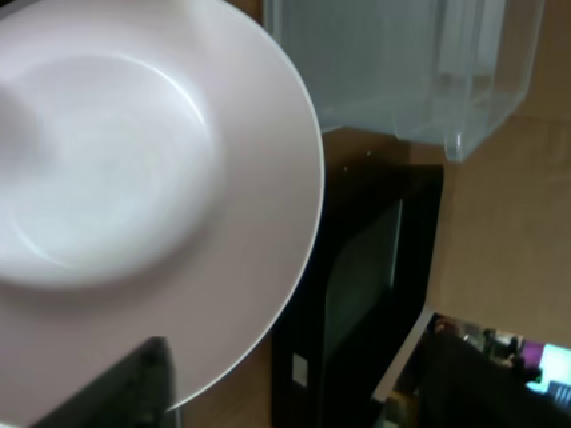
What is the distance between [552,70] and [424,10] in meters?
0.351

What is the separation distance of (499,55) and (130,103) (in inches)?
15.70

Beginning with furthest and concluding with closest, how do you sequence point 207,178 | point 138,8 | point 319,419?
point 319,419 > point 207,178 > point 138,8

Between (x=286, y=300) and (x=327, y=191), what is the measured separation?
0.580 feet

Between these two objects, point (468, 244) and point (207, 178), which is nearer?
point (207, 178)

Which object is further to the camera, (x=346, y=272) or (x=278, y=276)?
(x=346, y=272)

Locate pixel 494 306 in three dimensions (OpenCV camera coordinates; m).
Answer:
(0.394, 0.174, 0.809)

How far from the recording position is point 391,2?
34.6cm

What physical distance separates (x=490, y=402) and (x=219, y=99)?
0.413 feet

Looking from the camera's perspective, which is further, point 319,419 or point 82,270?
point 319,419

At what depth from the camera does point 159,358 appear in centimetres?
9.0

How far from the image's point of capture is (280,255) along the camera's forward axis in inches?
6.37

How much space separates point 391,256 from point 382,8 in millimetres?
273

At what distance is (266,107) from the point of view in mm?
147

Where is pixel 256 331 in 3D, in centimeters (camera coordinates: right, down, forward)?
(-1.0, 4.1, 15.4)

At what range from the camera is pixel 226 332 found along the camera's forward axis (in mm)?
156

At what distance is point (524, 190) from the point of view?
2.350ft

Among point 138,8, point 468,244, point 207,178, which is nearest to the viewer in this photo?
point 138,8

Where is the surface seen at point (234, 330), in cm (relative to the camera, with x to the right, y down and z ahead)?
(-1.8, 4.1, 15.5)

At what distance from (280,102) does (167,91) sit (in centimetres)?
4.2

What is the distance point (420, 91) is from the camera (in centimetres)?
46.1

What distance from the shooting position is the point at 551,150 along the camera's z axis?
67.8cm

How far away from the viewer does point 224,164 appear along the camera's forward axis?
0.564 ft
